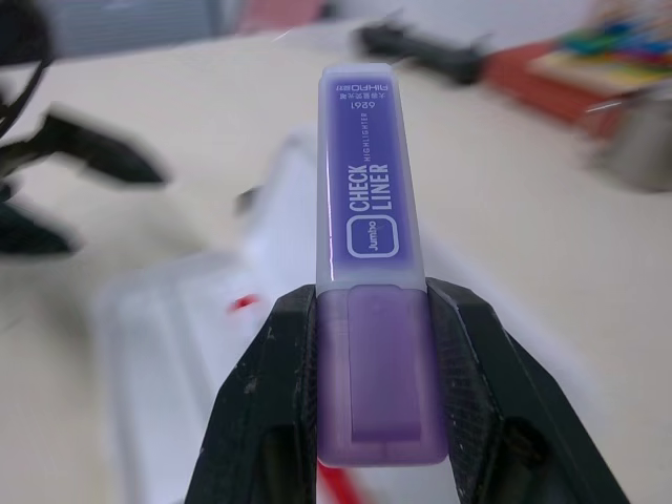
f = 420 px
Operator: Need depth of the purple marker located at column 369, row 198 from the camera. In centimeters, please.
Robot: 10.2 centimeters.
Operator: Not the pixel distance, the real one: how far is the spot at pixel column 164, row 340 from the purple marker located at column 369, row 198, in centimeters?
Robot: 17.7 centimeters.
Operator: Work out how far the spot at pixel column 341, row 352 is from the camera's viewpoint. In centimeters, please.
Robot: 8.3 centimeters.
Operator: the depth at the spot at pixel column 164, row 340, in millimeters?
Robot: 232 millimeters.
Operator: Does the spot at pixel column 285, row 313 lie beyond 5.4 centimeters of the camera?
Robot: Yep.
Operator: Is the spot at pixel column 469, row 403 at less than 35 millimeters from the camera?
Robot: Nope.
